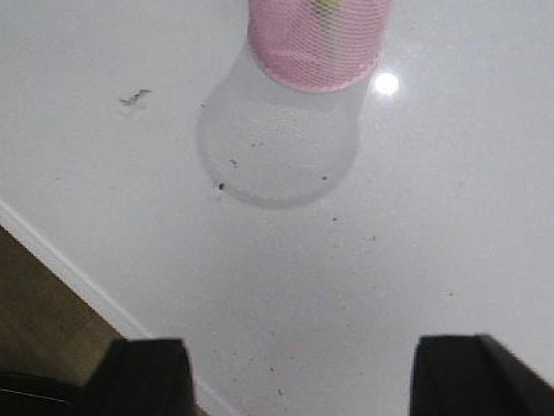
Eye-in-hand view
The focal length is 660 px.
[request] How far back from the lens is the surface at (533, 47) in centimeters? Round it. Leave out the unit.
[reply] 41
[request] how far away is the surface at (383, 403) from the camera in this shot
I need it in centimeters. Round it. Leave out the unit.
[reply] 33
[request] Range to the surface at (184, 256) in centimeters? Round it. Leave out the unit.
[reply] 36
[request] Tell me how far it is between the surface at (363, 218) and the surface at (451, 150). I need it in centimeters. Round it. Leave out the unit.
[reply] 7
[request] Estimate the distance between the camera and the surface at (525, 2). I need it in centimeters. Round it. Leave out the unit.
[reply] 42
